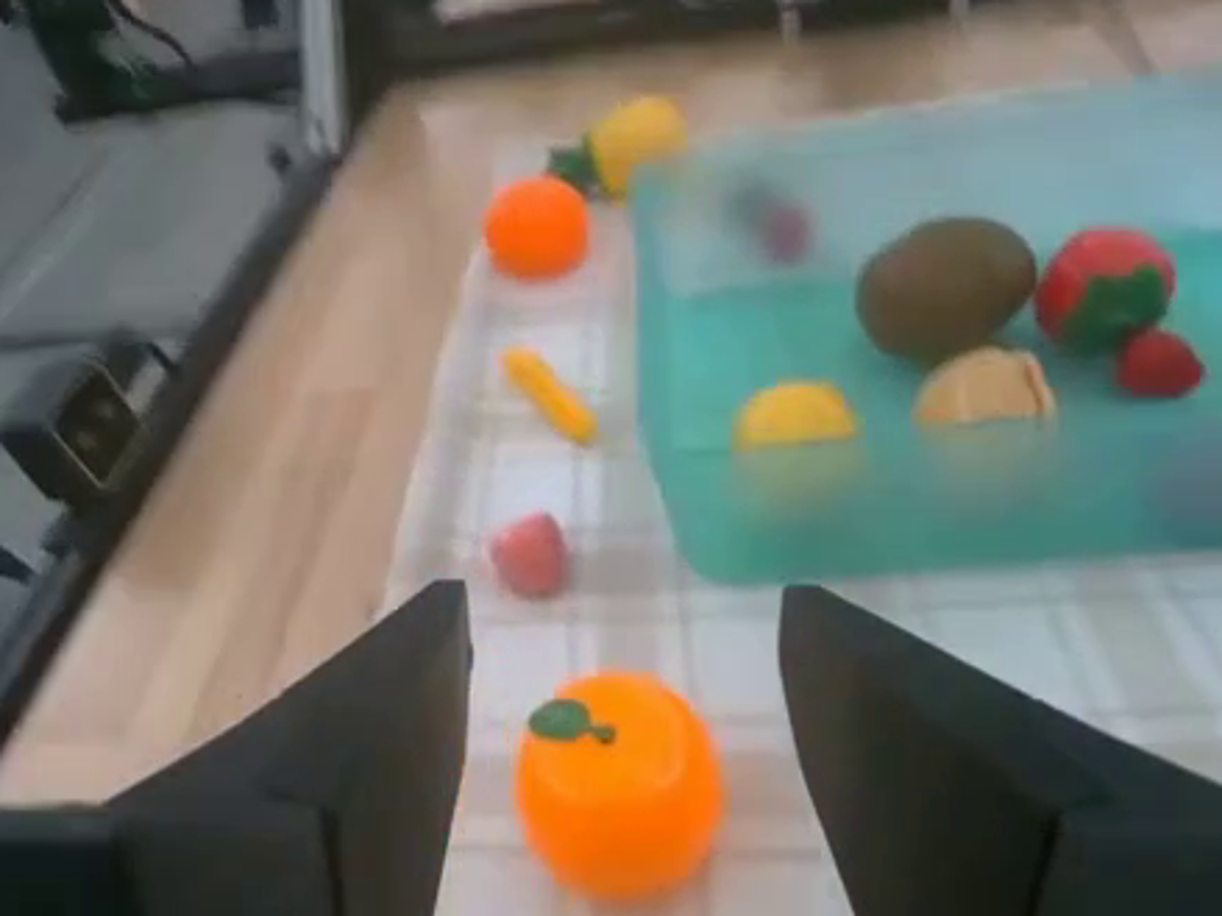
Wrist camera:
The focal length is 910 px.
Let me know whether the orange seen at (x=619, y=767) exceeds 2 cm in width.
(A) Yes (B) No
A
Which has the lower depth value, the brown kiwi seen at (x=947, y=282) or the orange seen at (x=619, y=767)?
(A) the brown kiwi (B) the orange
B
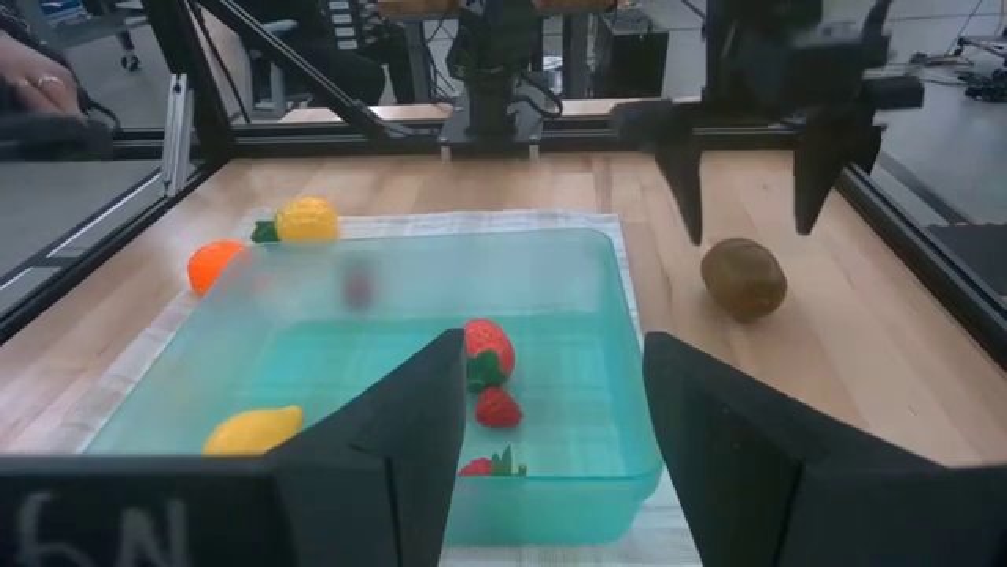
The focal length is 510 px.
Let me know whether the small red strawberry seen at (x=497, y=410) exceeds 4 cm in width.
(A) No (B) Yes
A
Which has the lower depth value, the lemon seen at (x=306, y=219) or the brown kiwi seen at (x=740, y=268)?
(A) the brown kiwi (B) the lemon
A
